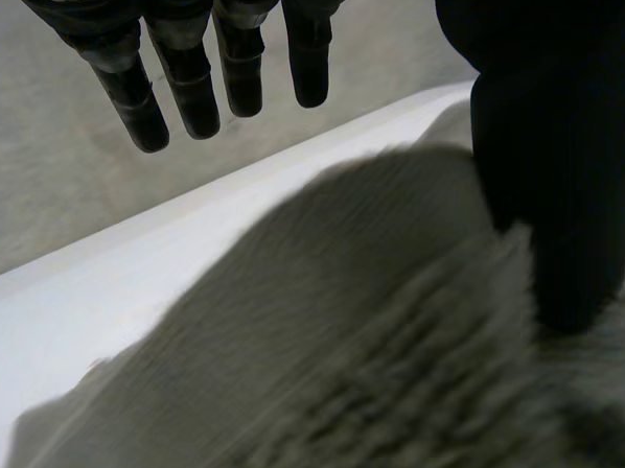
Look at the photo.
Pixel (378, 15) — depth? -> Around 792 millimetres
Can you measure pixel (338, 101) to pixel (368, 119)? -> Around 75 millimetres
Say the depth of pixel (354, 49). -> Around 775 millimetres
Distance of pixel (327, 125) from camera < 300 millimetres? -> No
